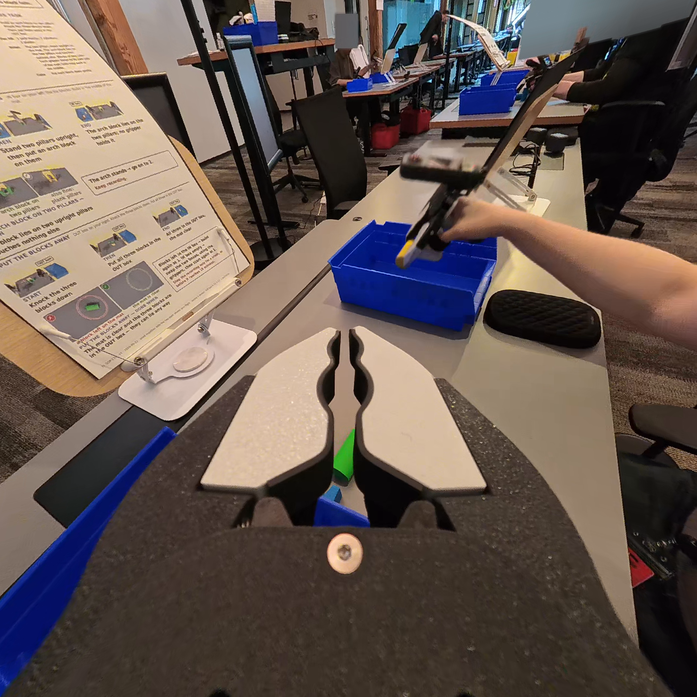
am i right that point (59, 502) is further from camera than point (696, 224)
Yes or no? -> No
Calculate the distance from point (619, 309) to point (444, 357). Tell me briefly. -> Somewhere around 24.9 cm.
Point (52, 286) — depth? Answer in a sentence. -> I'd estimate 32.3 cm.
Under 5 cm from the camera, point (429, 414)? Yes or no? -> No
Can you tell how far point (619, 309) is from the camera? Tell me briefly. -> Roughly 42.0 cm from the viewpoint.
